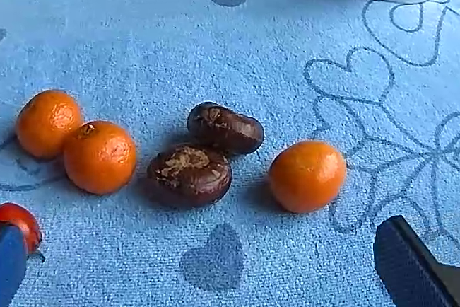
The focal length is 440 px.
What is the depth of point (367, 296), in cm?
18.3
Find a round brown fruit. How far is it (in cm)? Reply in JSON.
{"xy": [237, 134], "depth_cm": 22.7}
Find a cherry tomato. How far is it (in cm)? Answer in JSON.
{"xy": [6, 211], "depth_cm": 18.6}
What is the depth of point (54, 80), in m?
0.288
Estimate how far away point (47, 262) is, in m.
0.192
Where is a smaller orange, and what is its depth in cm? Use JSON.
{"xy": [49, 118], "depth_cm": 22.6}
